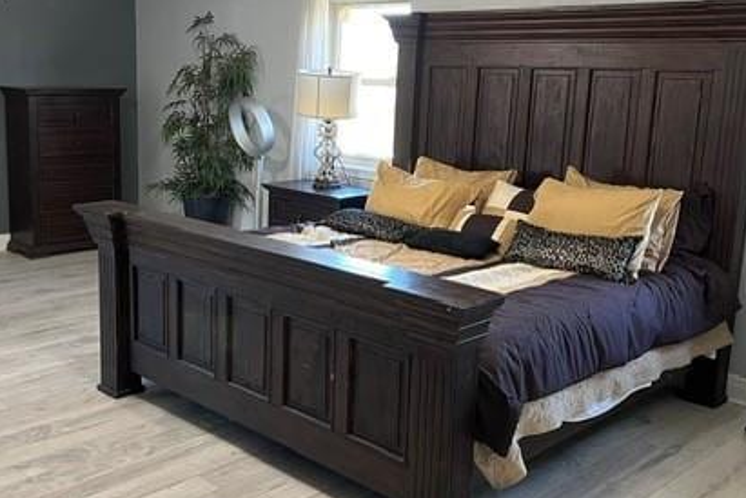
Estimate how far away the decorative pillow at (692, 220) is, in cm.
397.3
